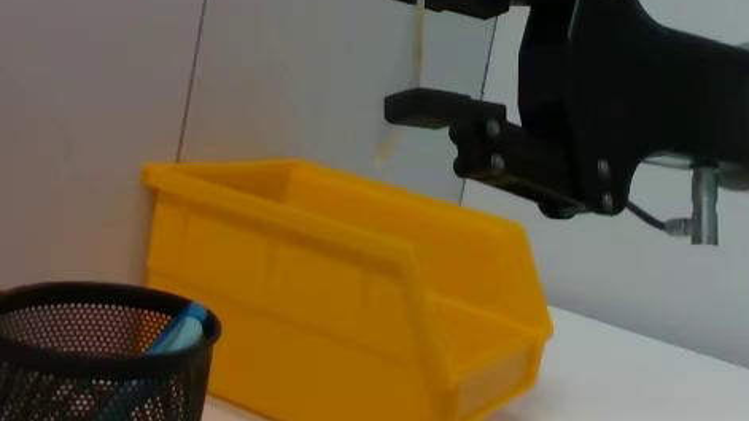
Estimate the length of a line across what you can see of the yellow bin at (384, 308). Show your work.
Actual span ≈ 23.5 cm
Edge pixels: (150, 255), (538, 367)
Span in the image = √((538 - 150)² + (367 - 255)²) = 404 px
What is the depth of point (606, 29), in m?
0.334
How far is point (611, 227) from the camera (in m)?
0.899
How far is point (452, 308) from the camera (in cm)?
61.1
